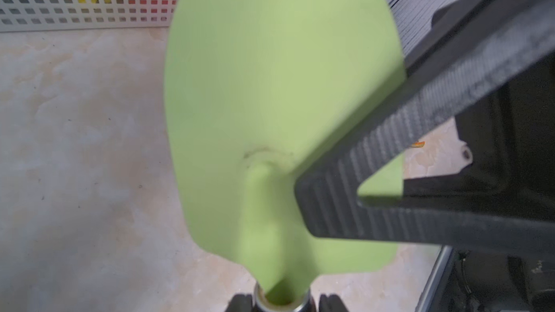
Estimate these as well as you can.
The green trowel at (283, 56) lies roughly 78 mm from the fingertips.
